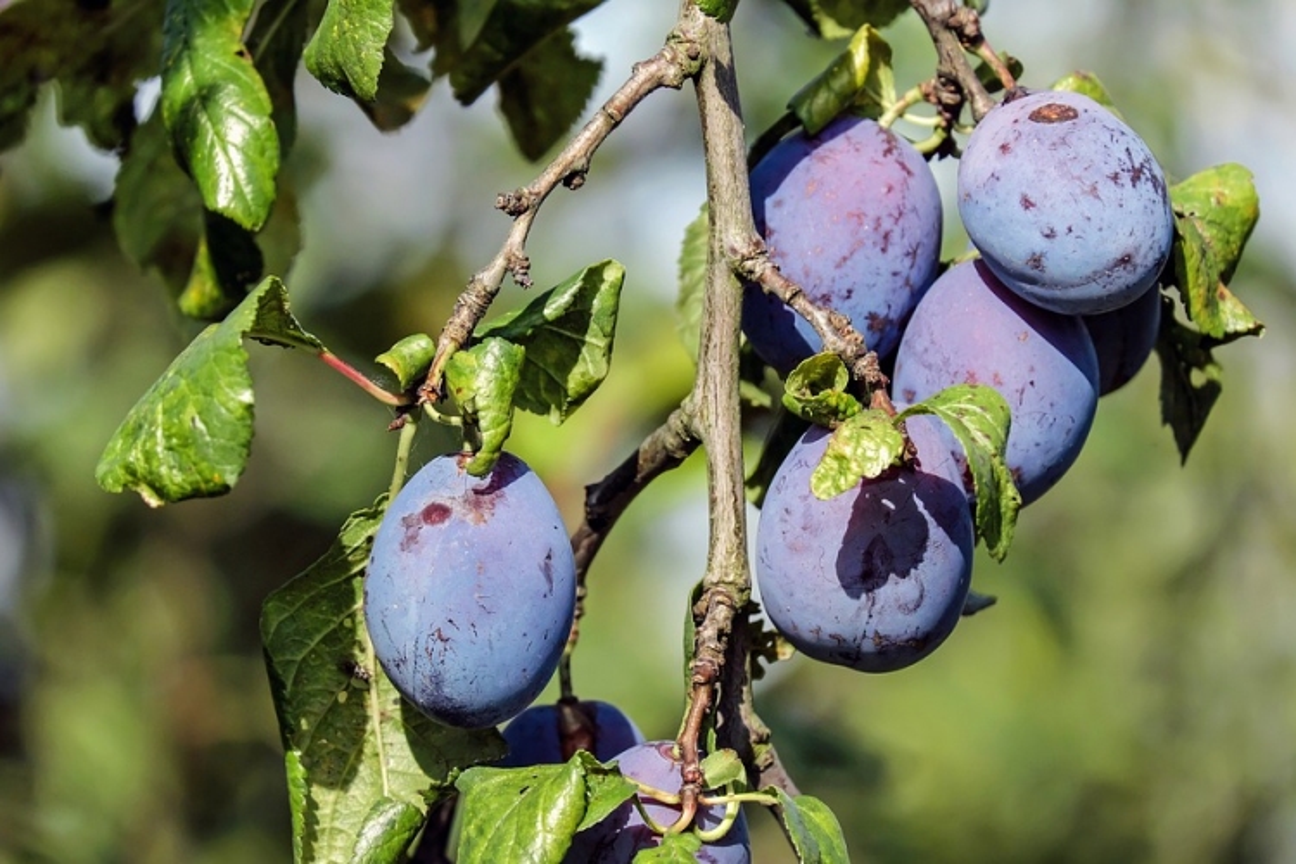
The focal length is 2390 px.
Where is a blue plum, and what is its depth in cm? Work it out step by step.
Position in the image: (469, 591)
Opposite edges: (462, 726), (469, 457)
Apparent size = sqrt((469 - 462)**2 + (726 - 457)**2) = 269 px
Real size ~ 4.6 cm
Depth = focal length * real size / apparent size = 2390 * 4.6 / 269 = 40.9 cm
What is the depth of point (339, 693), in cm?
44.5
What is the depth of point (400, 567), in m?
0.41
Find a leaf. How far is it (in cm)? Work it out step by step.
Position in the image: (199, 408)
Opposite edges: (137, 491), (285, 292)
Apparent size = sqrt((285 - 137)**2 + (491 - 292)**2) = 248 px
Real size ~ 4.2 cm
Depth = focal length * real size / apparent size = 2390 * 4.2 / 248 = 40.5 cm
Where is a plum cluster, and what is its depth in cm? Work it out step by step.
Position in the image: (940, 336)
Opposite edges: (816, 657), (1054, 92)
Apparent size = sqrt((1054 - 816)**2 + (657 - 92)**2) = 613 px
Real size ~ 11.7 cm
Depth = focal length * real size / apparent size = 2390 * 11.7 / 613 = 45.6 cm
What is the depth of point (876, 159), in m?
0.48
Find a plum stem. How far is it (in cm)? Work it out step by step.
Position in the image: (540, 189)
Opposite edges: (419, 396), (678, 30)
Apparent size = sqrt((678 - 419)**2 + (396 - 30)**2) = 448 px
Real size ~ 7.9 cm
Depth = focal length * real size / apparent size = 2390 * 7.9 / 448 = 42.1 cm
